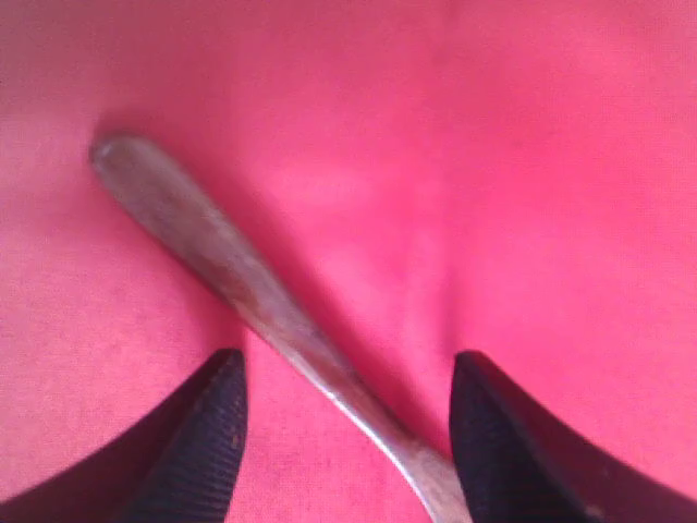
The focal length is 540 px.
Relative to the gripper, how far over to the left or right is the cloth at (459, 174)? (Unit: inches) right 1.1
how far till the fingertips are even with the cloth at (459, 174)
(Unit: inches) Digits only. 1.2
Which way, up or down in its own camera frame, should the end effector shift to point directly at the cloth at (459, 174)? up
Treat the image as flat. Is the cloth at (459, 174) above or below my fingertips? above
